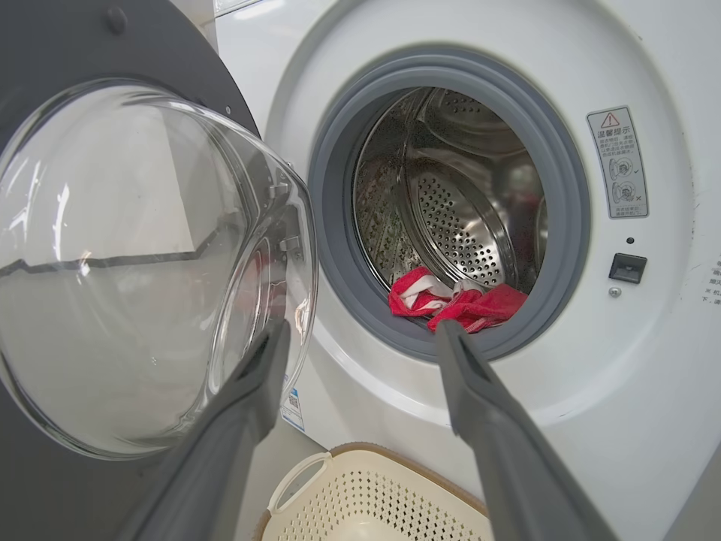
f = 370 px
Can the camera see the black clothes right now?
no

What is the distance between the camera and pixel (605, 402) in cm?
32.6 cm

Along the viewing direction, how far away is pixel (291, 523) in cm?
48.1 cm

